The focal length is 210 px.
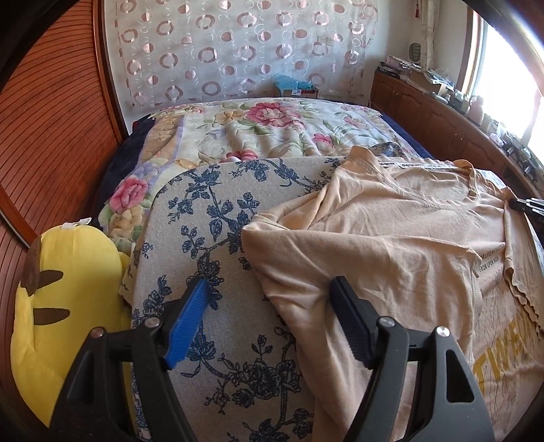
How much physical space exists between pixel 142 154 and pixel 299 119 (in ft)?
2.23

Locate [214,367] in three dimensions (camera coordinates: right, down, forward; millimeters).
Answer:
(-30, 76, 92)

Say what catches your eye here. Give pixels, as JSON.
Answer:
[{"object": "ribbed reddish-brown wooden panel", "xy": [51, 119]}, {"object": "long brown wooden cabinet", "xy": [442, 126]}]

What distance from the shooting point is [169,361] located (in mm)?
56

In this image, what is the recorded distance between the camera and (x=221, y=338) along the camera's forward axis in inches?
4.03

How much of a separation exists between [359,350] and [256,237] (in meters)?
0.07

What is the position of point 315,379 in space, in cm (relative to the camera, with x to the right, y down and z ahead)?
(2.2, 7.7, 8.2)

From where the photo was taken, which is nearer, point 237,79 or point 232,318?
point 232,318

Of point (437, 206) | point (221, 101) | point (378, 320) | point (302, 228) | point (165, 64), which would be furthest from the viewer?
point (165, 64)

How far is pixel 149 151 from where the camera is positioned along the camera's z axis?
0.59 meters

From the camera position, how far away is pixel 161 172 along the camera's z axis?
1.672ft

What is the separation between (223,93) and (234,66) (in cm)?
26.3

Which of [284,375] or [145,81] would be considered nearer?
[284,375]

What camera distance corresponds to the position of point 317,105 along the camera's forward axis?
1022 millimetres

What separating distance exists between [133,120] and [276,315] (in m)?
2.10

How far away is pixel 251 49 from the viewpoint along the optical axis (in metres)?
1.23

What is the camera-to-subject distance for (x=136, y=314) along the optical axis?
105 millimetres

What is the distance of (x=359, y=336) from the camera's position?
6.9 centimetres
